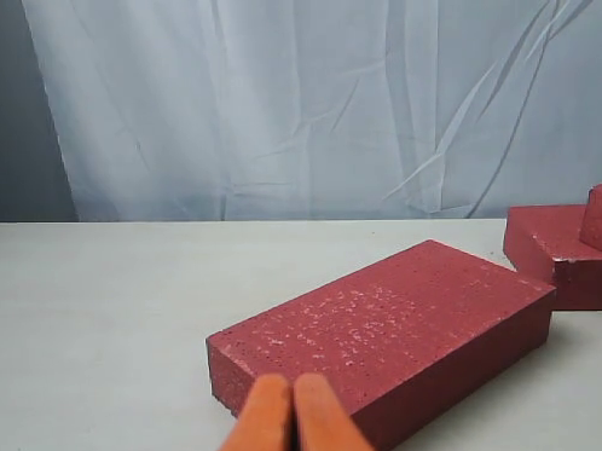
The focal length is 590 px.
Input: Which way should the end effector shift to line up with the speckled brick @ (412, 331), left or right?
Output: Right.
Input: How far ahead of the fingertips is the speckled brick @ (412, 331), measured along the gripper's pointing direction in cm?
Output: Approximately 26.0 cm.
